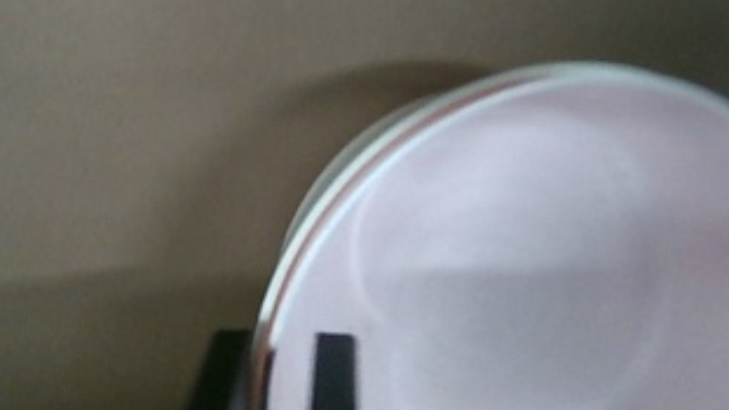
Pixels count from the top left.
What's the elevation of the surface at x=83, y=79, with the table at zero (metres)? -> 0.000m
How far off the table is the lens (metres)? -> 0.196m
